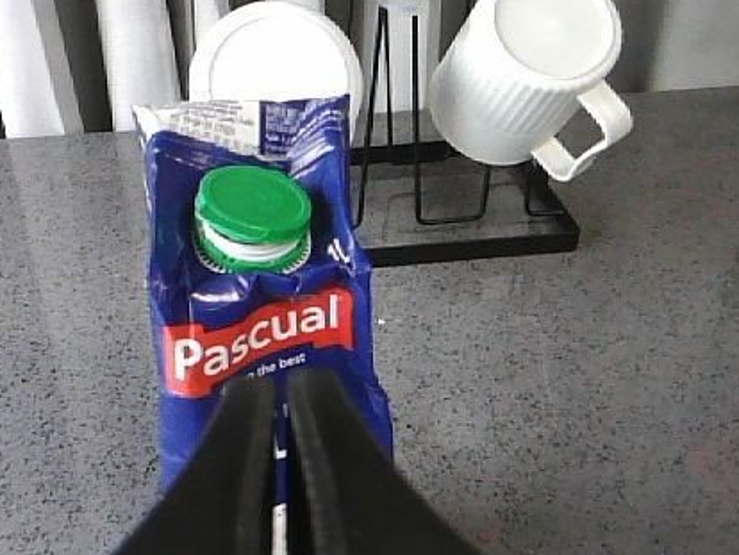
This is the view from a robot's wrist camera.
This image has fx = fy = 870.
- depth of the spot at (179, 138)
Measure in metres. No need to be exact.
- Estimated at 0.24 m.
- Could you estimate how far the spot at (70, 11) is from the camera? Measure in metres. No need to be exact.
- It's 0.61 m away.
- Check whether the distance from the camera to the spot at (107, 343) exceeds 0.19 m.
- yes
